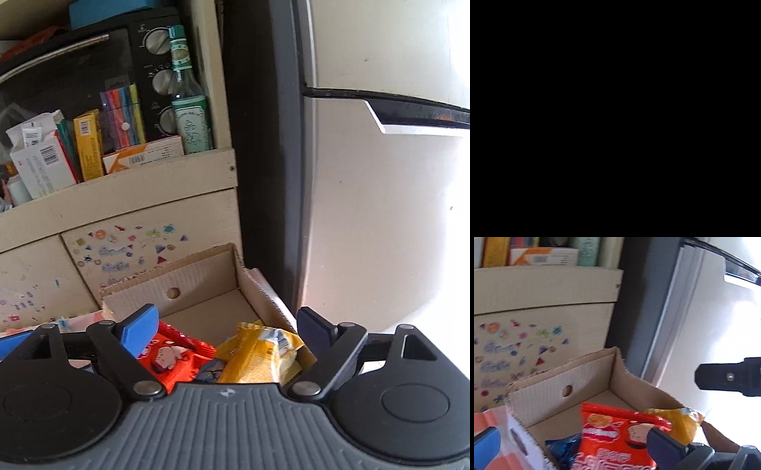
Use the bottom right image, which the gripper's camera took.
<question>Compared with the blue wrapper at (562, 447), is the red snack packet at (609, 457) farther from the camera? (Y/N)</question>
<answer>N</answer>
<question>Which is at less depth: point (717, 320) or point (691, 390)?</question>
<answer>Point (717, 320) sits closer.</answer>
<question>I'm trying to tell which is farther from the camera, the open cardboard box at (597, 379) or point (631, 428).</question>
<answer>The open cardboard box at (597, 379) is the more distant one.</answer>
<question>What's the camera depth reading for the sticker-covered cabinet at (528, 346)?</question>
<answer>Roughly 33.1 centimeters from the viewpoint.</answer>
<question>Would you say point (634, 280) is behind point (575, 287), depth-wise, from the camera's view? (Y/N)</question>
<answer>Y</answer>
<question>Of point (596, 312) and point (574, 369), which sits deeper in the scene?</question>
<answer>Point (596, 312), by depth.</answer>
